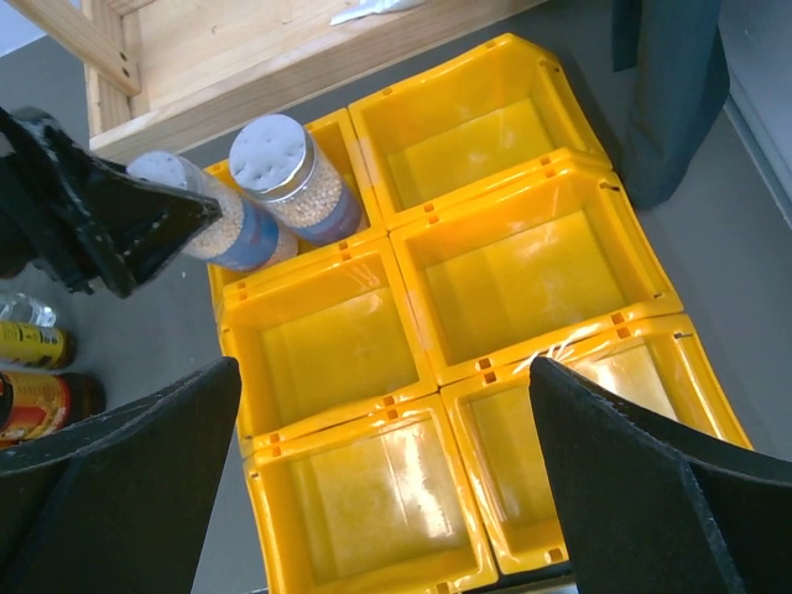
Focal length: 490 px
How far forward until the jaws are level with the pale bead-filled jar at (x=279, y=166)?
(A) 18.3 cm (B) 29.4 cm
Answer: A
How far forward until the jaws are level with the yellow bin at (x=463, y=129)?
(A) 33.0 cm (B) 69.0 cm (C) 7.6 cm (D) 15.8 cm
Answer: A
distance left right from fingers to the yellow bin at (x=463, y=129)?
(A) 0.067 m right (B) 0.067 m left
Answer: A
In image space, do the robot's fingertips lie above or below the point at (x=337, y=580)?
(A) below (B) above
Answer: B
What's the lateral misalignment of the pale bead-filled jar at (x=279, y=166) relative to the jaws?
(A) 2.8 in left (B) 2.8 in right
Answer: A
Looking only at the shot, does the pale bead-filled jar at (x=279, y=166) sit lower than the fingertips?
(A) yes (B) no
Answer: B
